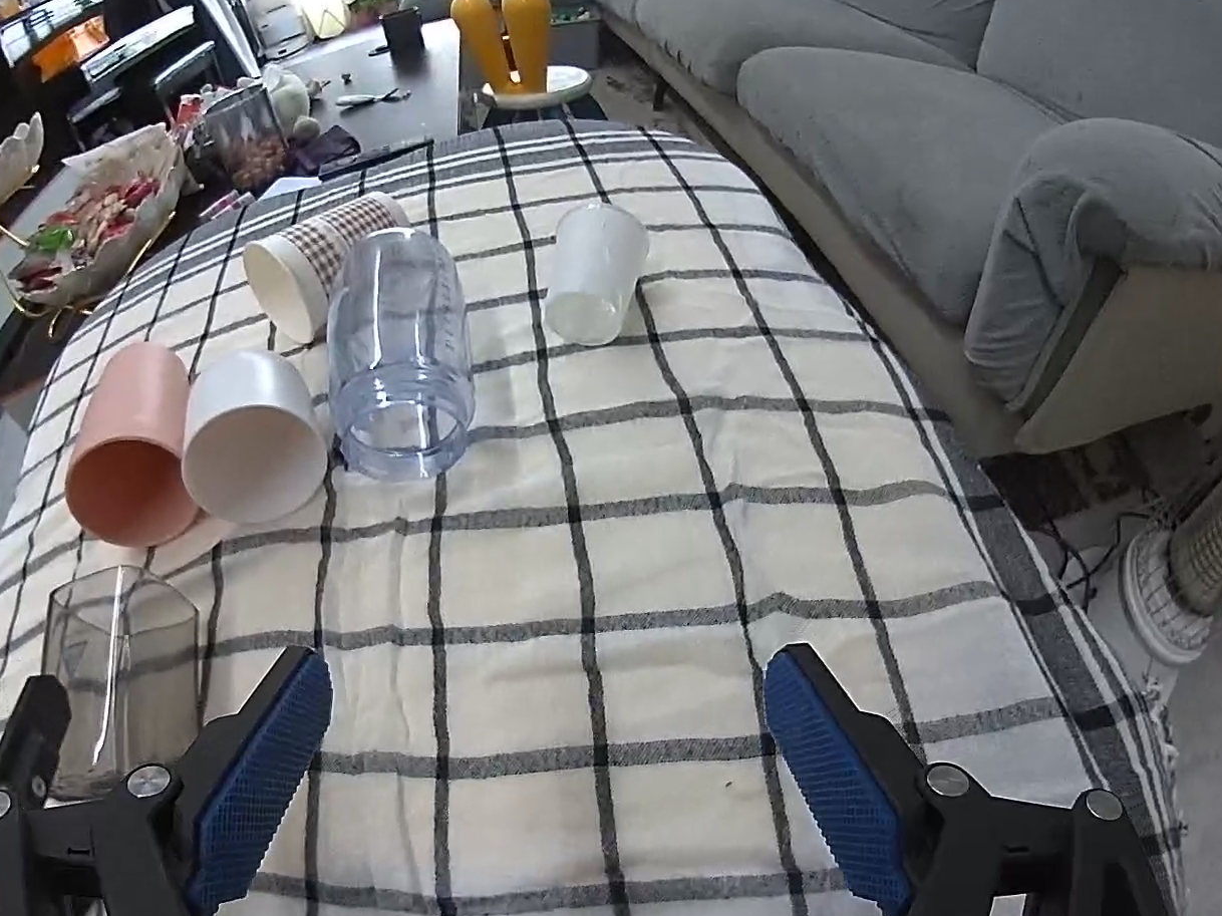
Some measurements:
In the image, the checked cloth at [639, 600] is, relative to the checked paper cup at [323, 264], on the right.
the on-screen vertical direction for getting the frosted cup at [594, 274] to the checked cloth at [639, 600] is down
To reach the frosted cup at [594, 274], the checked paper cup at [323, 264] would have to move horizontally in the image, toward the right.
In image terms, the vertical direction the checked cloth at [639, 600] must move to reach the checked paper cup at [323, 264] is up.
